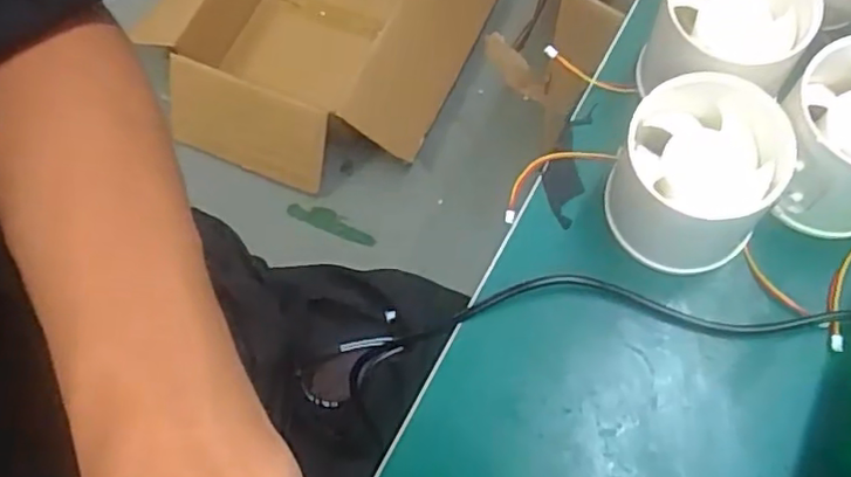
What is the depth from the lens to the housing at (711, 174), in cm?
24.9
